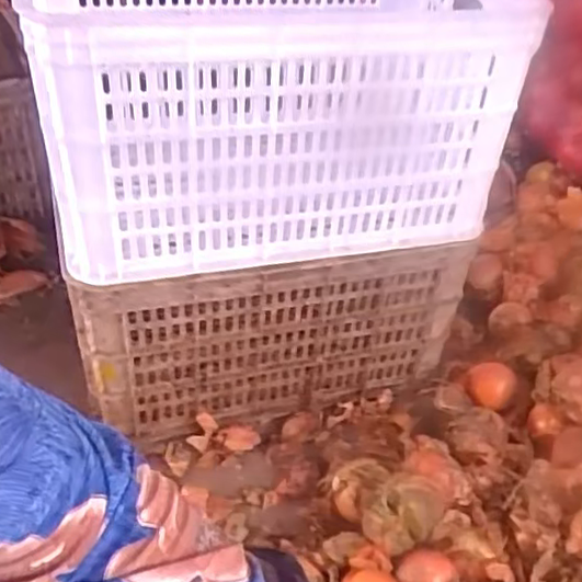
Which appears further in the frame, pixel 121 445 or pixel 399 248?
pixel 399 248

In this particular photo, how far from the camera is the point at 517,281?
3.790 ft

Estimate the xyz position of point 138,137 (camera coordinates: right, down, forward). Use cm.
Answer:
(-13.7, -13.8, 65.1)

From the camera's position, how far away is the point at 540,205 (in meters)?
1.35

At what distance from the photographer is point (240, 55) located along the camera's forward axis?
61.7cm

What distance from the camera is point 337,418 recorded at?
0.98 m

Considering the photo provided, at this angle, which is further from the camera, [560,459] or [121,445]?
[560,459]

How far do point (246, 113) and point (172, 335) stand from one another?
294 millimetres

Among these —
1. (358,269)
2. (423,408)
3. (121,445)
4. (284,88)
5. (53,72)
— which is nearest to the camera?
(121,445)

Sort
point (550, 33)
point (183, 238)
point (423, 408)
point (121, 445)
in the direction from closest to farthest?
point (121, 445), point (183, 238), point (423, 408), point (550, 33)

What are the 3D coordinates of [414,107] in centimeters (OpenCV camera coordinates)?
(12.8, -18.8, 73.0)

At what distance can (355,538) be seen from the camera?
2.598 ft

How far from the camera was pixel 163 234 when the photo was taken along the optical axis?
741 mm

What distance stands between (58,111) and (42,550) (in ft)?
1.39

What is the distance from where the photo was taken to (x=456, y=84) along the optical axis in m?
0.73

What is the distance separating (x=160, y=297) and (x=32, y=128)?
1.565 ft

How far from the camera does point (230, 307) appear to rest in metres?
0.83

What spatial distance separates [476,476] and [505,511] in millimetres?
56

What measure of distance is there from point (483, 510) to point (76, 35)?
65.9cm

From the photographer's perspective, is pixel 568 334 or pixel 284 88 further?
pixel 568 334

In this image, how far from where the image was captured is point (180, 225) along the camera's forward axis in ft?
2.41

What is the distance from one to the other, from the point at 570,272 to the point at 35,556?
1022 mm

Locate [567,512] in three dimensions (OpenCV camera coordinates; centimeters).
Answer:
(32.5, 26.0, 80.9)
